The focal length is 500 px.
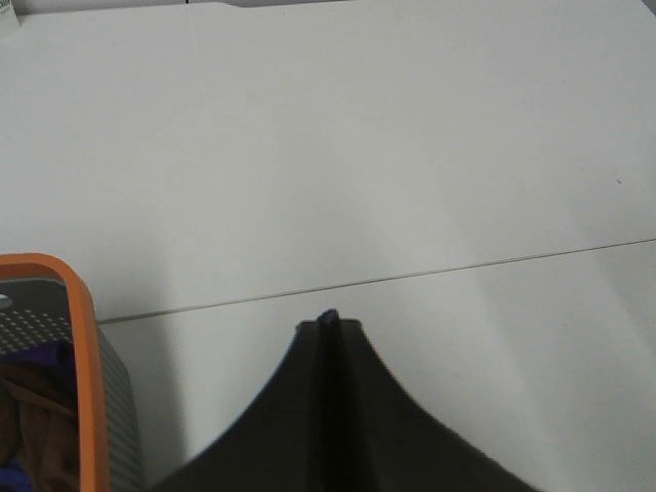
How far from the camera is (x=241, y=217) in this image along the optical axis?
0.651m

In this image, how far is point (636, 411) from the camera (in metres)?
0.527

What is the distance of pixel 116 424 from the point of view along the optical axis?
404 mm

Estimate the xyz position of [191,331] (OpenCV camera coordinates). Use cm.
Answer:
(-15.0, 12.0, 56.4)

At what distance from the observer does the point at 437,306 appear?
0.588 metres

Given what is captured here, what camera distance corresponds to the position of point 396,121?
29.78 inches

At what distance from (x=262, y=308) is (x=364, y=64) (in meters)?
0.456

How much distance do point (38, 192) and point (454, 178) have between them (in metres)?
0.554

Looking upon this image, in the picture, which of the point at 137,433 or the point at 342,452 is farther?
the point at 137,433

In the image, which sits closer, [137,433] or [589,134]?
[137,433]

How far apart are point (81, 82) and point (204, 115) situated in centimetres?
20.9

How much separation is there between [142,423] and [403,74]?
2.029 feet

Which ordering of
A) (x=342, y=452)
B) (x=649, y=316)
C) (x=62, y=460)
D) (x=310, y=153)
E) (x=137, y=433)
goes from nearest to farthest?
1. (x=342, y=452)
2. (x=62, y=460)
3. (x=137, y=433)
4. (x=649, y=316)
5. (x=310, y=153)

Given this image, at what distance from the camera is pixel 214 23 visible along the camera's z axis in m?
0.884

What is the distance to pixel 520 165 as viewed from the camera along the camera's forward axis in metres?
0.713

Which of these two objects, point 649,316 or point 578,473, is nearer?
point 578,473

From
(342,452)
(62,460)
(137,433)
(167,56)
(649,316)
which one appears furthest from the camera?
(167,56)

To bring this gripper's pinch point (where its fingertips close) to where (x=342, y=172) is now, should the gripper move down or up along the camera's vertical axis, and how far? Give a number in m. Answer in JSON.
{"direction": "up", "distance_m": 0.102}

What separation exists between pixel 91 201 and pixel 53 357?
243mm

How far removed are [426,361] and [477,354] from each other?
0.057m

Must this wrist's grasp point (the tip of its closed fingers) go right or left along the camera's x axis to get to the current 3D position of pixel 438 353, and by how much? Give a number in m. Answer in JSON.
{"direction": "right", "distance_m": 0.123}

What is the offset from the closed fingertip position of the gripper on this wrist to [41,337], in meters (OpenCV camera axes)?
(-0.263, 0.074, 0.352)

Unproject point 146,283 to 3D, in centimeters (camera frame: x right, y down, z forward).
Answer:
(-21.1, 7.0, 59.6)

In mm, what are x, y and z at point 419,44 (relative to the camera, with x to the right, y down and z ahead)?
(158, -303, 860)

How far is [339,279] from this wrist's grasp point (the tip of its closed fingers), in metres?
0.486

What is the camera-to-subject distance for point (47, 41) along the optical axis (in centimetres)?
84.4

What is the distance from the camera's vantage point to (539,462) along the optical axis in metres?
0.497
